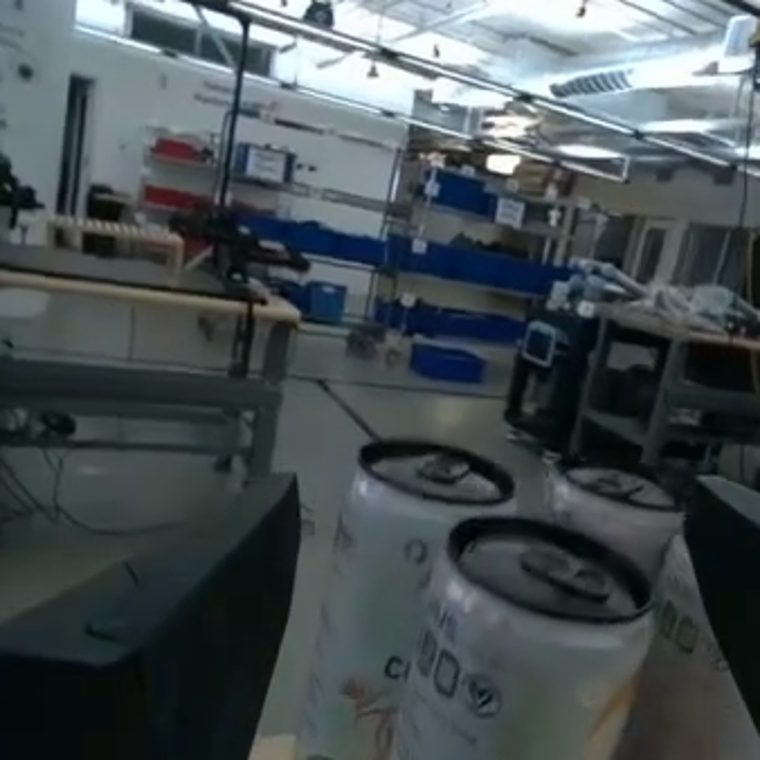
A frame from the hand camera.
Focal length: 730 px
Q1. Tell me how much farther the gripper must advance to line up with the white can at (612, 504).
a) 4.9 inches b) 12.4 inches c) 7.8 inches
A1. a)

Q2. Relative to my gripper, is the white can at (612, 504) on the left or the right?
a) right b) left
A2. a)

